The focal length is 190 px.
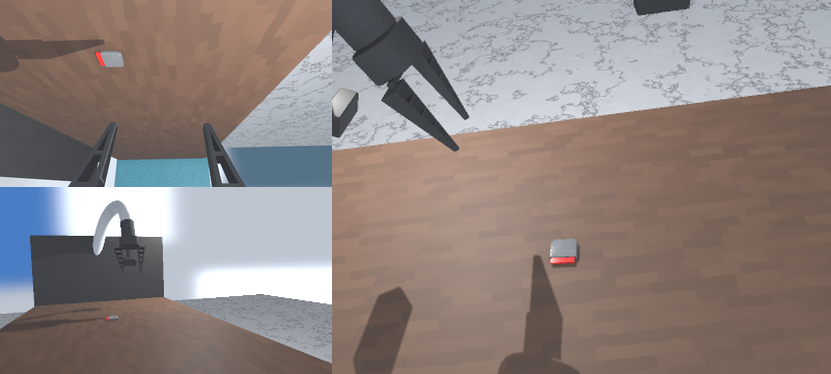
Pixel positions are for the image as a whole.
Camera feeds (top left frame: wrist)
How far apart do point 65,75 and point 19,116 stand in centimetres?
55.0

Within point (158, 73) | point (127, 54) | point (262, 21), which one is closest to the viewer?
point (262, 21)

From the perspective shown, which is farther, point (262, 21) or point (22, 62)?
point (22, 62)

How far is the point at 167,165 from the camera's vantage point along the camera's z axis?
4.640 feet

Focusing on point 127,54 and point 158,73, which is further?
point 158,73

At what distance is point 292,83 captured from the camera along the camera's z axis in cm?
176.1

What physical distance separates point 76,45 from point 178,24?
164mm

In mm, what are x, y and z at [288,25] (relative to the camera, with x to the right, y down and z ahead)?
(172, -96, 260)

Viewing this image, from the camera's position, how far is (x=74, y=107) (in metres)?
0.513

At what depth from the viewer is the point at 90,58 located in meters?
0.321

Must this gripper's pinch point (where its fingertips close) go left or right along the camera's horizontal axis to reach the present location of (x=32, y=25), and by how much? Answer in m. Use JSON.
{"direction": "left", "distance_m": 0.179}

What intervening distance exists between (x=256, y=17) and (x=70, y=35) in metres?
0.263

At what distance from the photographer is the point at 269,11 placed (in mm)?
239

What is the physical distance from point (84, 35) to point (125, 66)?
0.091 metres

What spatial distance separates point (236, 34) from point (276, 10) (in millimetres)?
56

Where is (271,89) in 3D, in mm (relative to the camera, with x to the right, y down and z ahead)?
(244, -10, 430)

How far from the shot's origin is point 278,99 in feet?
6.832

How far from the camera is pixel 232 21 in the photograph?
0.253 meters

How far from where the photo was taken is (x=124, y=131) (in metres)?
0.728

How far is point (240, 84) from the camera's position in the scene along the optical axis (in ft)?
1.347

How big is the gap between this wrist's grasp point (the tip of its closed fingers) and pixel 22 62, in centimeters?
32.1

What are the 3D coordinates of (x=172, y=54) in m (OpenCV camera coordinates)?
(0.011, -0.066, 0.315)

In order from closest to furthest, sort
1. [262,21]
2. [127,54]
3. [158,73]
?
[262,21] < [127,54] < [158,73]

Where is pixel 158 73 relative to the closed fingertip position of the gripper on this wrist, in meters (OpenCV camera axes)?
(-0.010, -0.064, 0.223)

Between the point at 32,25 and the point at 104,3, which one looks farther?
the point at 32,25

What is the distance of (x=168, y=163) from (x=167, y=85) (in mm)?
1154
